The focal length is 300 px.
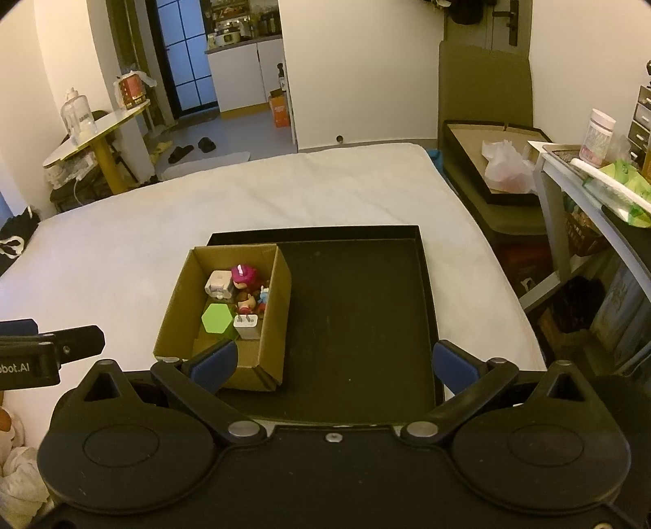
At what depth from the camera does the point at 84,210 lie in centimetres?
84.9

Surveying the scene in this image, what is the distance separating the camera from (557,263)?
1.972ft

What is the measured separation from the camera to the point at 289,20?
1.184 metres

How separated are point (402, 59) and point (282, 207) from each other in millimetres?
1350

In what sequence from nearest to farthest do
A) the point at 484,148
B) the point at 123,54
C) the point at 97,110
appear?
the point at 484,148, the point at 97,110, the point at 123,54

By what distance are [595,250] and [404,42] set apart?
146.4 centimetres

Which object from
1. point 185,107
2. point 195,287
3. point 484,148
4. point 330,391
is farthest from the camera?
point 185,107

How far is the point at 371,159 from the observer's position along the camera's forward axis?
81.3 cm

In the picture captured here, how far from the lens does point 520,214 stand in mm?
644

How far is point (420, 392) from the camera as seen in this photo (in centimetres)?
38.1

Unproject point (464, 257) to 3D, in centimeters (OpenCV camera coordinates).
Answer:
(24.2, -2.0, 53.2)

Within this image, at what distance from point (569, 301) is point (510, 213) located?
0.976 feet

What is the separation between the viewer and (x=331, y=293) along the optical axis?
1.656 feet

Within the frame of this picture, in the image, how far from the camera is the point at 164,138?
8.175 feet

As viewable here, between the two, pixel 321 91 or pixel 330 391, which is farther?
pixel 321 91

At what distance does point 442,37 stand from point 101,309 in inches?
76.70

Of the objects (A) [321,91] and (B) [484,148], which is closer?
(B) [484,148]

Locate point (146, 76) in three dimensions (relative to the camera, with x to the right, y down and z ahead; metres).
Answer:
(-0.805, -0.820, 0.916)

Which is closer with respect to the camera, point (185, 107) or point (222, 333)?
point (222, 333)

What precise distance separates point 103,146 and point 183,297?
107.5 cm

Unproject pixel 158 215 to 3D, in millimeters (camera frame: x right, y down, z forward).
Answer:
(-486, -145, 732)

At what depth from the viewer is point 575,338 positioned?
0.620m

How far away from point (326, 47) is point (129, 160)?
4.605ft
